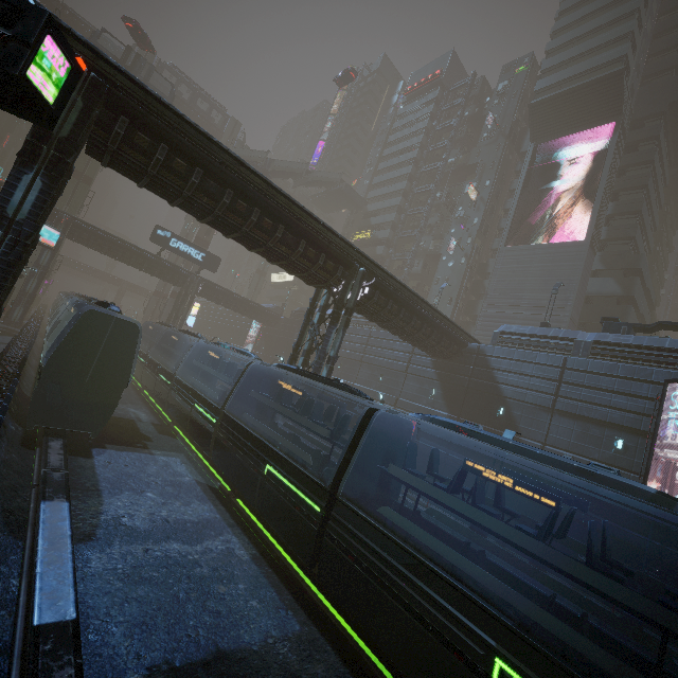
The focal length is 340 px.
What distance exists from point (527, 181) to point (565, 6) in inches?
877

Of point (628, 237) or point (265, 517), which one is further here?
point (628, 237)

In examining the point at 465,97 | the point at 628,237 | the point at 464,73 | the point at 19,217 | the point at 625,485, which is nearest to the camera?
the point at 625,485

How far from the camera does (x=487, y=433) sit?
829 centimetres

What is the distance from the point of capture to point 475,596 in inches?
251

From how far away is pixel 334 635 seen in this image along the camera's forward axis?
8.92m

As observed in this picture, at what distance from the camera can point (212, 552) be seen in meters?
10.6

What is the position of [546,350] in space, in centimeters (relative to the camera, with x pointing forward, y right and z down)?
(2370, 1448, 78)

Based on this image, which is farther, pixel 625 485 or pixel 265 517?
pixel 265 517

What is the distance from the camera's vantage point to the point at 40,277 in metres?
33.2

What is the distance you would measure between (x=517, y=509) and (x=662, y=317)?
213 feet

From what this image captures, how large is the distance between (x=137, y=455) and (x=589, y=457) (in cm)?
2453

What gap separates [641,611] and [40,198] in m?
17.4

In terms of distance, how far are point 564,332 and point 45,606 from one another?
1098 inches

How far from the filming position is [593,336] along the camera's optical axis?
22.3m

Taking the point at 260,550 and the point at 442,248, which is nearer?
the point at 260,550

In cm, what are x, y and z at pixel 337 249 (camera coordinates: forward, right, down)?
(1872, -9, -494)

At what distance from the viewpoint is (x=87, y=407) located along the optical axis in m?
13.4

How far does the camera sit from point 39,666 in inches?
200

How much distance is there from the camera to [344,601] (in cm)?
846

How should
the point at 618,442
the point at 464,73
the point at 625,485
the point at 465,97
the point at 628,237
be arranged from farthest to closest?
1. the point at 464,73
2. the point at 465,97
3. the point at 628,237
4. the point at 618,442
5. the point at 625,485

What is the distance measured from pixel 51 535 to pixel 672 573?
24982mm

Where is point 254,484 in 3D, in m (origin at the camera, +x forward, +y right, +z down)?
(12.43, -3.09, 5.34)
